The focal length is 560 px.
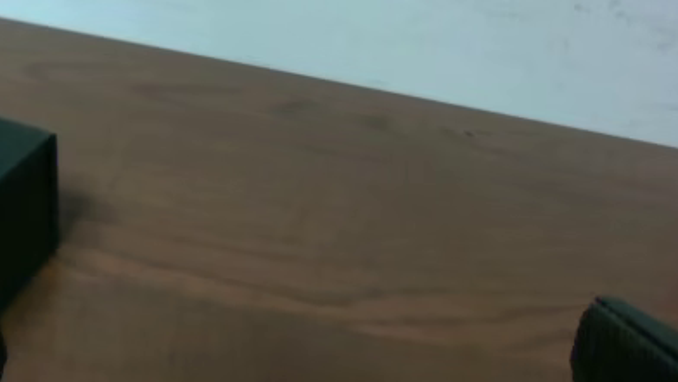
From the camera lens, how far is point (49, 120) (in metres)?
0.420

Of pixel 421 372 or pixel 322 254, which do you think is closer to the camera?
pixel 421 372

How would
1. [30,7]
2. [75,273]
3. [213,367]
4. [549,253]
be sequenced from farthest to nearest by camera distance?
[30,7] > [549,253] > [75,273] > [213,367]

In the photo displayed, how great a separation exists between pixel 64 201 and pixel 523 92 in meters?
0.488

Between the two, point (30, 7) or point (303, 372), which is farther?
point (30, 7)

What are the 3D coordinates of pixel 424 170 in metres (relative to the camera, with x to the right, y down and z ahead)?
(0.072, -0.019, 0.499)

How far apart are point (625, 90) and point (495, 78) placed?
0.459 feet

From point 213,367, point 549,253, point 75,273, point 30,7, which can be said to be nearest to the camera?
point 213,367

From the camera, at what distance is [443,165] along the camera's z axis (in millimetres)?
513

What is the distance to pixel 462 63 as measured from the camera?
2.011ft

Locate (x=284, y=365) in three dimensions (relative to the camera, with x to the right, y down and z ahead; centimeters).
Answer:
(-2.9, 9.1, 30.0)

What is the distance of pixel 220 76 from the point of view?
0.552 metres

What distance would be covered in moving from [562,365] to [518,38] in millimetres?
560

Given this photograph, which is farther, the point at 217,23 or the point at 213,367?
the point at 217,23

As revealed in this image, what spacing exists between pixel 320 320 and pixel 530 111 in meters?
0.420

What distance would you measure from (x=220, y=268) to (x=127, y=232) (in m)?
0.065

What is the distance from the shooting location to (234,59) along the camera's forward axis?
588mm

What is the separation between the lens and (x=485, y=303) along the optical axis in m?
0.380

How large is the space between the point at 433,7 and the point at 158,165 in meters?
0.332

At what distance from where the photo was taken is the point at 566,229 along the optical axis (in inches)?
18.78

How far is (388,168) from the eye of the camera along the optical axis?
1.599 feet

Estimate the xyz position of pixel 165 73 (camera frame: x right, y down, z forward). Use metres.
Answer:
(-0.171, -0.116, 0.530)

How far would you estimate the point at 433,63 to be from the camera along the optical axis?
24.05 inches
